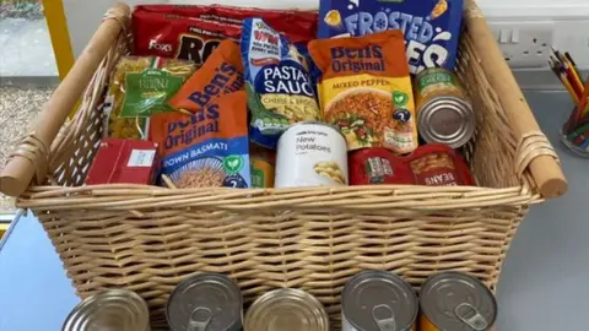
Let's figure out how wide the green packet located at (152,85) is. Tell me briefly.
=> Maybe 0.4 ft.
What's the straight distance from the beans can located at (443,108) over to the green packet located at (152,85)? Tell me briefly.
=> Around 1.2 ft.
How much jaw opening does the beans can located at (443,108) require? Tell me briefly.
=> Close to 0.2 ft.
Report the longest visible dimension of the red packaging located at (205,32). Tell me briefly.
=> 0.8 ft end to end.
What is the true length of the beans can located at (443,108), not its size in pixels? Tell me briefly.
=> 0.3 ft, roughly.
